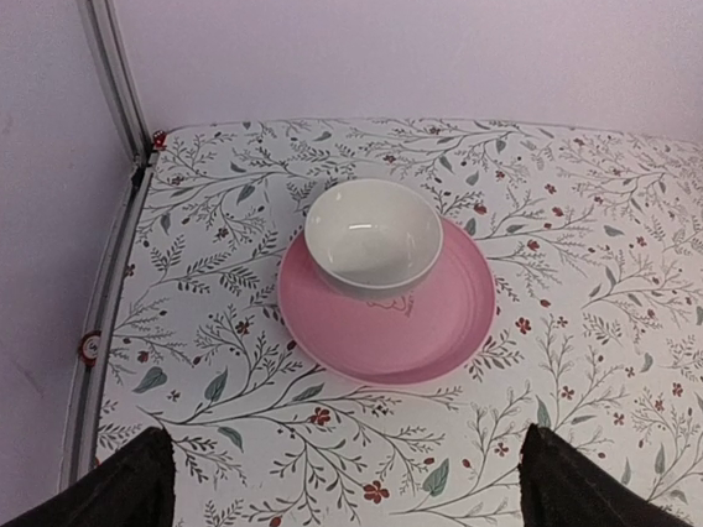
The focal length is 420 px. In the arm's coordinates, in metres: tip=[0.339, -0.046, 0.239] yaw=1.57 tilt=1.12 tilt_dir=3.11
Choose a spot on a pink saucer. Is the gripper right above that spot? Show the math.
Pink saucer: pixel (412, 338)
Going straight down, the gripper lands at: (331, 505)
Gap right in the image ≈ 0.070 m
Gap up in the image ≈ 0.142 m
Image right, in the arm's axes = (cos(yaw), sin(yaw)) = (cos(1.57), sin(1.57)) = (0.001, 1.000)
Image up, in the arm's axes = (-sin(yaw), cos(yaw)) = (-1.000, 0.001)
Move = gap right × image right + gap up × image up = 0.070 × (0.001, 1.000) + 0.142 × (-1.000, 0.001) = (-0.142, 0.070) m
New position = tip + move = (0.339, -0.046) + (-0.142, 0.070) = (0.197, 0.024) m
Distance to move = √((-0.142)² + 0.070²) = 0.158 m
Lined up (within 0.02 m)? 0.158 ≥ 0.02, so no
